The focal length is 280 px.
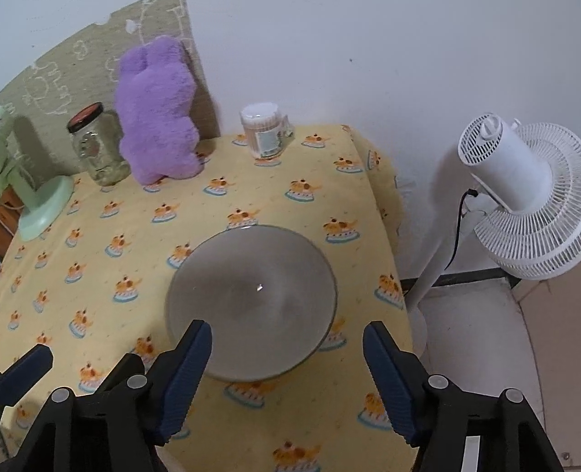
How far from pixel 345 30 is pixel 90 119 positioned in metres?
0.407

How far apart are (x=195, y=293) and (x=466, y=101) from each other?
536mm

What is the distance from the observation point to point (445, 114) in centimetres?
43.0

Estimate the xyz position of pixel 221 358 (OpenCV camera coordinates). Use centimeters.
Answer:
(-4.8, 8.5, 17.9)

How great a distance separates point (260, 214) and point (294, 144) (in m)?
0.147

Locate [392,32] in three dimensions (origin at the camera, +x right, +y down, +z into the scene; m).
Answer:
(0.154, -0.311, 0.324)

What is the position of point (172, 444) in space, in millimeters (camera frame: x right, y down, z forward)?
(-105, 183, 182)

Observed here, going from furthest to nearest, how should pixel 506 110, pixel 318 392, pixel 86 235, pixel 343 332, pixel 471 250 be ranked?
pixel 471 250 → pixel 506 110 → pixel 86 235 → pixel 343 332 → pixel 318 392

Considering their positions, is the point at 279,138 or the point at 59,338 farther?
the point at 279,138

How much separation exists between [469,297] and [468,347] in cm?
20.9

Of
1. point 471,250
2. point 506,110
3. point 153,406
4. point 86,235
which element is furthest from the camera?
point 471,250

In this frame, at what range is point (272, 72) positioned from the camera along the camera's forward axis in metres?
0.384

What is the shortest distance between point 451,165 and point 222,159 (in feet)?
1.523

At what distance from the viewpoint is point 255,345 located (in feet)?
0.640

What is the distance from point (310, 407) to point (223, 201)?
26.2cm

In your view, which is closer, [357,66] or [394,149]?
[357,66]

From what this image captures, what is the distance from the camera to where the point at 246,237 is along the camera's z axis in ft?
0.761

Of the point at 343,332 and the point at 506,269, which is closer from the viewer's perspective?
the point at 343,332

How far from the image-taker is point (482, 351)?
2.673 ft

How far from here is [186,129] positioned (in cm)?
35.0

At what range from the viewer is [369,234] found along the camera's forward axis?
0.302m

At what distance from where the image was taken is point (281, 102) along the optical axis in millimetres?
425

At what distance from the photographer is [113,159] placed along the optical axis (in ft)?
1.287
